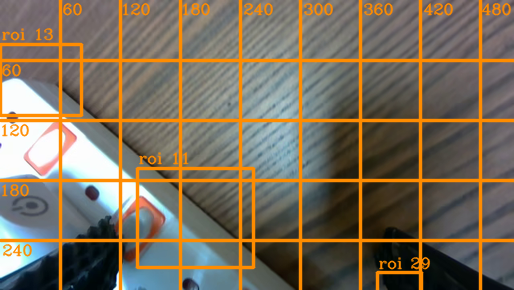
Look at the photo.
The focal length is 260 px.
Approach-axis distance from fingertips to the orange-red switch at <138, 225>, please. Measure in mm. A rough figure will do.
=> 6 mm
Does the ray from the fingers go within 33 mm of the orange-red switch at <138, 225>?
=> no
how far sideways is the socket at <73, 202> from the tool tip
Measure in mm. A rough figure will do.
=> left by 75 mm
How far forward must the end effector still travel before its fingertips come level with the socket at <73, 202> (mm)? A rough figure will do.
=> 15 mm
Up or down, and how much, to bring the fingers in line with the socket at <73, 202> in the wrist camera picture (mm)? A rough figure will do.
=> up by 5 mm
